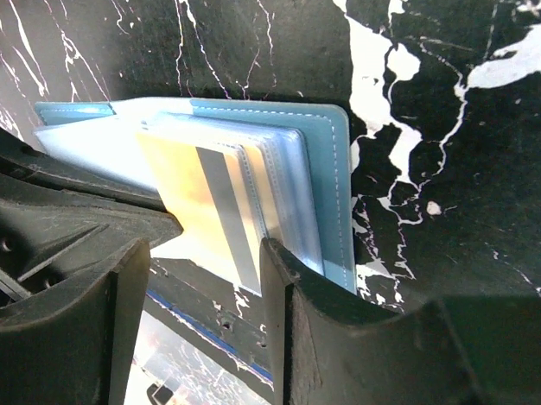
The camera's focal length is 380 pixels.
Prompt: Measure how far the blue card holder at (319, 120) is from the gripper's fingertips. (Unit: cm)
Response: about 6.7 centimeters

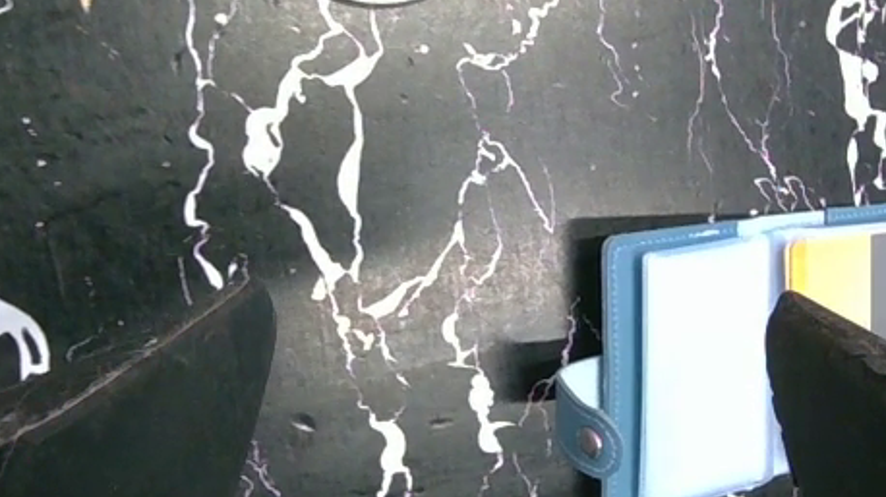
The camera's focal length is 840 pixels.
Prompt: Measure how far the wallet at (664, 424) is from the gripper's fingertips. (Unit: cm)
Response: about 15.8 centimeters

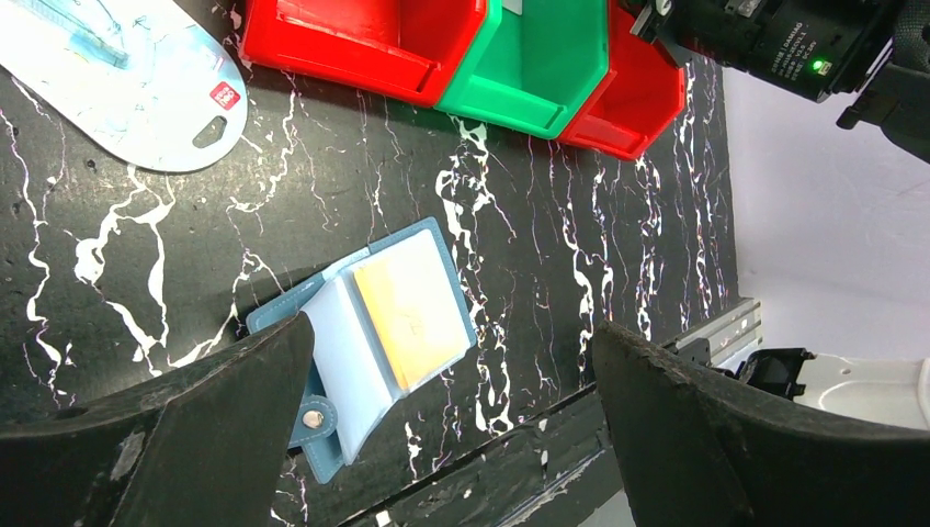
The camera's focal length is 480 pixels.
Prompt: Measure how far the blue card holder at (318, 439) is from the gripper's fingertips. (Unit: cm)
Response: about 11.8 centimeters

